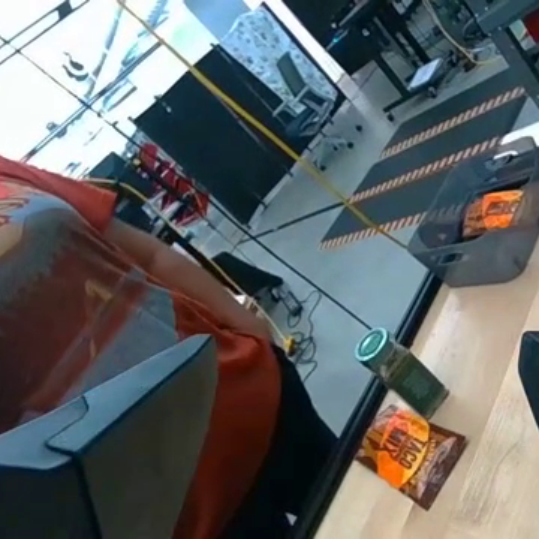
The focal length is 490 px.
If this photo were turned upside down, which would then appear higher in it: the orange packet at (409, 448) or the green-lidded jar at (396, 364)?
[a] the orange packet
[b] the green-lidded jar

a

Suppose the orange packet at (409, 448) gets nudged to the left in the picture; would it end up more centred?
[a] no
[b] yes

b

